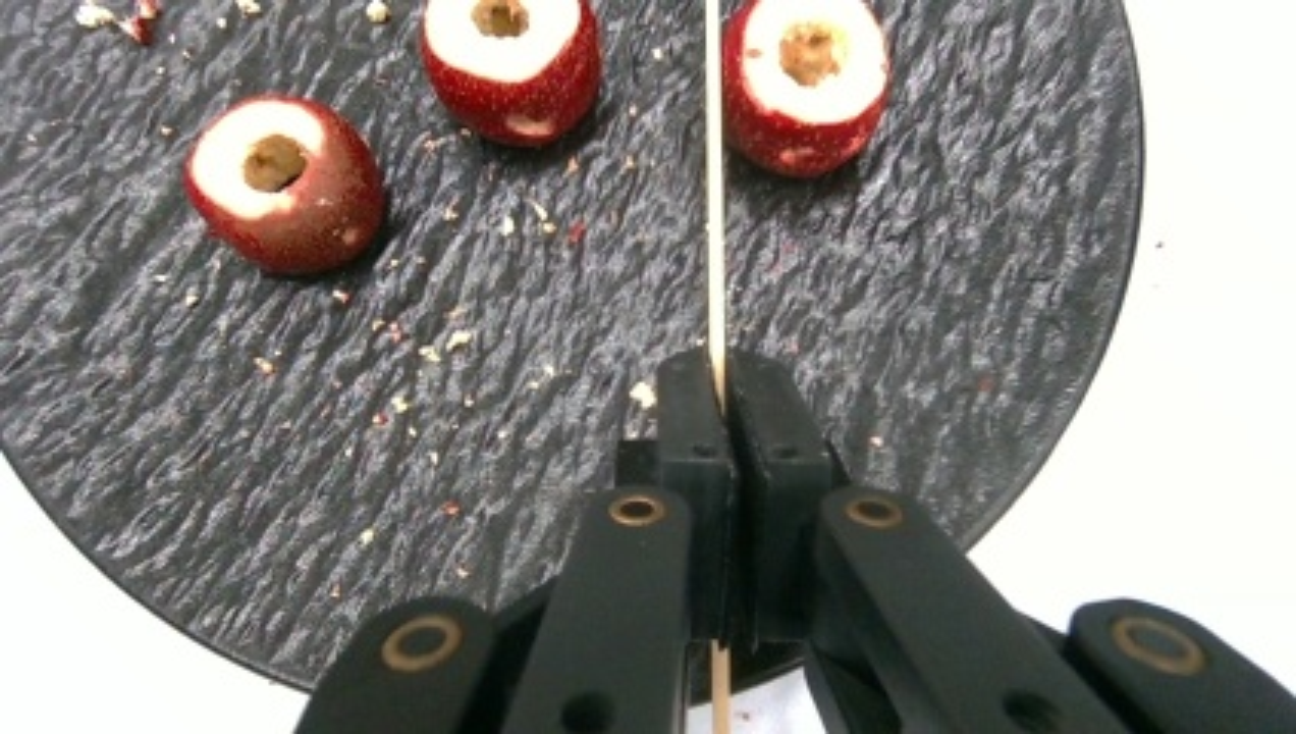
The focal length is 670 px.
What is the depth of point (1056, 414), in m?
0.105
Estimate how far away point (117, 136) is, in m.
0.121
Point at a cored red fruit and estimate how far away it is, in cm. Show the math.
Position in the image: (282, 169)
Edge pixels: (240, 249), (339, 117)
Size in pixels = √((339 − 240)² + (249 − 117)²) = 165 px
Physical size ≈ 2.8 cm
Depth = focal length × physical size ÷ size in pixels = 670 × 2.8 ÷ 165 = 11.4 cm
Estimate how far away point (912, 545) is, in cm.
6.5
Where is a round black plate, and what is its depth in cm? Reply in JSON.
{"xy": [313, 451], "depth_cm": 11.3}
